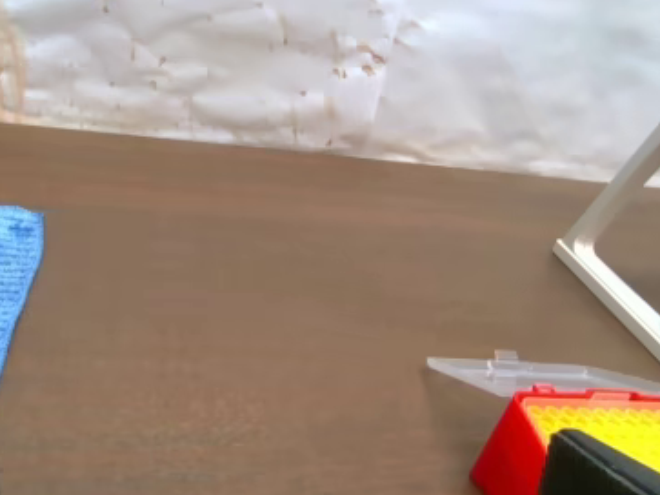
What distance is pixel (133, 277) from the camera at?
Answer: approx. 0.392 m
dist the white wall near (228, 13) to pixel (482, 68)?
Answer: approx. 0.280 m
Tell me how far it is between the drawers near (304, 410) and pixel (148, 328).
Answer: no drawers in this image
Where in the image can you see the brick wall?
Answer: no brick wall in view
